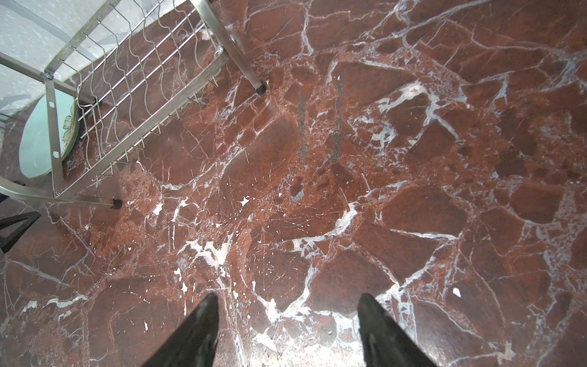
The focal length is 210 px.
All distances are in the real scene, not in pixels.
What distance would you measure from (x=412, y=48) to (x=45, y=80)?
1.879 ft

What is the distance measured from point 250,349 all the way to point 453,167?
0.957ft

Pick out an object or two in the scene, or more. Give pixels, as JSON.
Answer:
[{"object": "mint plate", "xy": [38, 140]}]

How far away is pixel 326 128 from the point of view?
261 millimetres

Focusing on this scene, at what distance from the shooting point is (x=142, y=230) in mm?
334

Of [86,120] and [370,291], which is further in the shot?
[86,120]

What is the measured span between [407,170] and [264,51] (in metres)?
0.258

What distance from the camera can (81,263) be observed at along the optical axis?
370 millimetres

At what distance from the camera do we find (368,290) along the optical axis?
21.5cm

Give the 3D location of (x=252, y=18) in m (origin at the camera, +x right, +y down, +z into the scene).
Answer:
(-0.053, -0.254, 0.336)

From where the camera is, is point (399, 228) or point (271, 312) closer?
point (399, 228)

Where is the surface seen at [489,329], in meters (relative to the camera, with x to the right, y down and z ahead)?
(0.178, 0.117, 0.179)

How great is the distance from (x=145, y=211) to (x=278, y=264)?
0.799ft

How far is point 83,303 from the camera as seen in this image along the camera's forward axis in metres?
0.349

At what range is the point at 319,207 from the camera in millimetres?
247

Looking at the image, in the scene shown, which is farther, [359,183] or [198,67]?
[198,67]

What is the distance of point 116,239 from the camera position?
351 millimetres

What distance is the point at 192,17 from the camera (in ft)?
1.266
